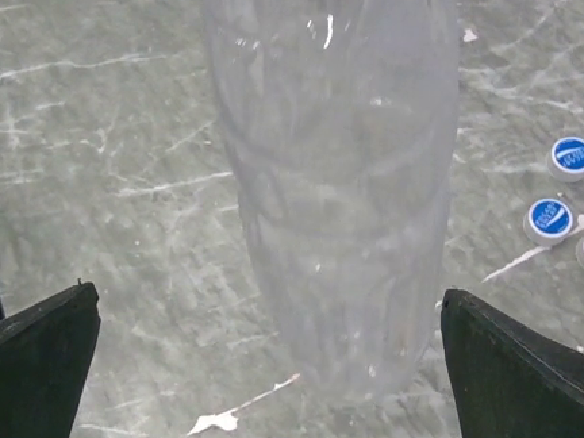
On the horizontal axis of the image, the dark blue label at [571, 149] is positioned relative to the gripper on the right.
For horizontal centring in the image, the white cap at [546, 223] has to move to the left.
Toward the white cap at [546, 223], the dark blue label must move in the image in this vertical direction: down.
